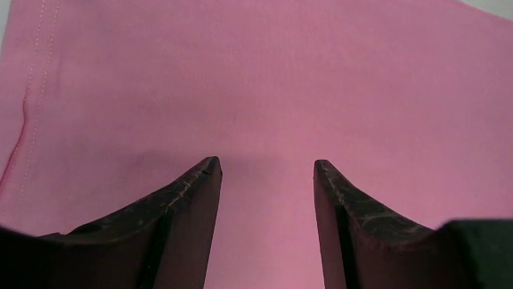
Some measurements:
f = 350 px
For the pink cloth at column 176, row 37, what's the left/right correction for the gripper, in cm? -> left 5.1 cm
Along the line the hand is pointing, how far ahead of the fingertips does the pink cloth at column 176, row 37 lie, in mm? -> 78 mm
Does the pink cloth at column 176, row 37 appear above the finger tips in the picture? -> yes
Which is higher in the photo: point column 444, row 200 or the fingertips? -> the fingertips
